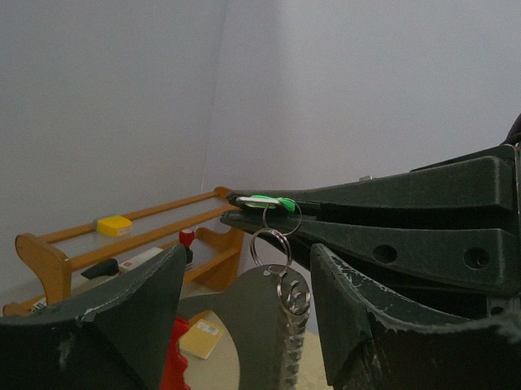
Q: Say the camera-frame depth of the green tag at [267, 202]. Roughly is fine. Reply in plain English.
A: About 15 cm from the camera.
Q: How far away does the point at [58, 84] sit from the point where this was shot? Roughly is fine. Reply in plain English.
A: The camera is 52 cm from the point at [58, 84].
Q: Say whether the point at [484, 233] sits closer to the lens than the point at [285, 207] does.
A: yes
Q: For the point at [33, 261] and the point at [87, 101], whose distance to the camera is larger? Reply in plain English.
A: That would be the point at [87, 101].
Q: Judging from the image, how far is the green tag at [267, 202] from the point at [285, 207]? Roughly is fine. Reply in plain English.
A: 1 cm
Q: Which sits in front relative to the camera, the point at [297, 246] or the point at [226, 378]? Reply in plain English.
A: Going with the point at [297, 246].
